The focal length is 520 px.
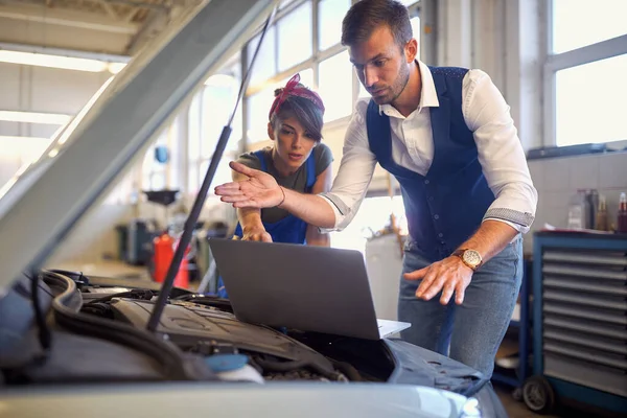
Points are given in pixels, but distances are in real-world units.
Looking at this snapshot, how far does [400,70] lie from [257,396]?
104 cm

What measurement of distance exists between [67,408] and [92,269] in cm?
874

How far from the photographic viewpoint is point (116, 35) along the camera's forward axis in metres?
8.87

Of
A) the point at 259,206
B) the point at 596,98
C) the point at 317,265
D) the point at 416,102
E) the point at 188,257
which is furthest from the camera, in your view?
the point at 188,257

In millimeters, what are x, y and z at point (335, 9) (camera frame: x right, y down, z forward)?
(122, -1079, 2830)

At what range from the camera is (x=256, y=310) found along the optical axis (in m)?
1.01

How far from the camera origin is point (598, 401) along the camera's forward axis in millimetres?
2479

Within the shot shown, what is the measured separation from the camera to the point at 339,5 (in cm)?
253

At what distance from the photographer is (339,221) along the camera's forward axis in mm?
1487

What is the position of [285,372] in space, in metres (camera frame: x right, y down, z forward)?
(-0.04, 0.25, 0.80)

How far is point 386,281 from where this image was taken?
351 cm

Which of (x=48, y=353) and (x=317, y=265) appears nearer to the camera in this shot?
(x=48, y=353)

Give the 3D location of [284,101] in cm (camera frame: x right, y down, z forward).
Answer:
(-9, -34, 167)

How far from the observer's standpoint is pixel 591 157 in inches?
113

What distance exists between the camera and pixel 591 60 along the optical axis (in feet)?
10.0

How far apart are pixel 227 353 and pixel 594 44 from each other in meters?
3.11

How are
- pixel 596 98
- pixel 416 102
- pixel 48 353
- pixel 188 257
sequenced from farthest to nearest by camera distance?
pixel 188 257
pixel 596 98
pixel 416 102
pixel 48 353

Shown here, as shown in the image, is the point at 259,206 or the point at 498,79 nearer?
the point at 259,206

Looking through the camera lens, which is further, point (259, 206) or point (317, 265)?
point (259, 206)

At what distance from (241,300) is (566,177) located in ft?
8.39

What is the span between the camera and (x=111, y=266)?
984 centimetres

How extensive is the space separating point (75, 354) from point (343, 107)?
1406 millimetres

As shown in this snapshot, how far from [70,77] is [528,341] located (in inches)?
104
